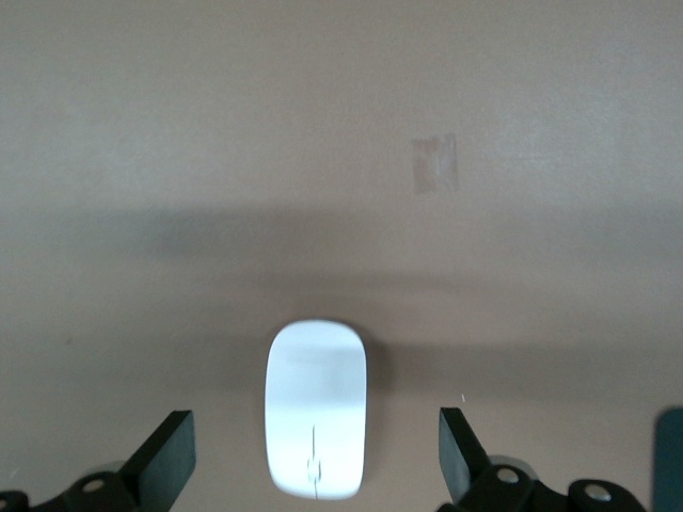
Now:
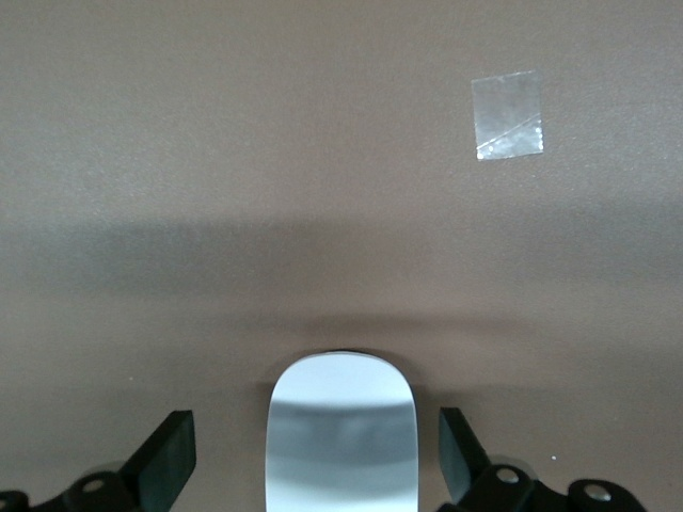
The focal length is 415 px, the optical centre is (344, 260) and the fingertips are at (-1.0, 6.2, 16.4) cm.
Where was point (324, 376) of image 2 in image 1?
[308, 335]
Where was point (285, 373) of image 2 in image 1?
[279, 334]
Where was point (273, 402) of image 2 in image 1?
[270, 352]
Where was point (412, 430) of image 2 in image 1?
[362, 370]
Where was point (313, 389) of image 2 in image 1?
[300, 344]
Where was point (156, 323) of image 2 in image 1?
[183, 287]
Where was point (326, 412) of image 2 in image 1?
[306, 358]
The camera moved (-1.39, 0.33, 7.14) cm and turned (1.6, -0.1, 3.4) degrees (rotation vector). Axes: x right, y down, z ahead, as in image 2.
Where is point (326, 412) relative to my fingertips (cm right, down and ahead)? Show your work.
Same point in image 1: (306, 358)
Lens distortion: small
Corrected for the turn = (306, 358) rotated by (-1.6, 0.1, -3.4) degrees = (313, 372)
Parallax in y = 372 - 412 = -40 px
Pixels from centre = 372 - 260 = 112 px
Depth = (focal length × move down - pixels from centre × move ahead) / parallax = (415 × 0.33 - 112 × 7.14) / (-40) = (136.95 - 799.68) / (-40) = -662.73 / (-40) = 16.6 cm
Right of the camera = (x - centre x) × depth / focal length = (326 - 344) × 16.6 / 415 = -0.7 cm
Down from the camera = (y - centre y) × depth / focal length = (412 - 260) × 16.6 / 415 = 6.1 cm
Offset = (right, down, depth) - fingertips = (-0.7, 6.1, 16.6) - (-1.0, 6.2, 16.4) = (0.3, -0.1, 0.2) cm
If I closed now, would that point be between the fingertips? yes
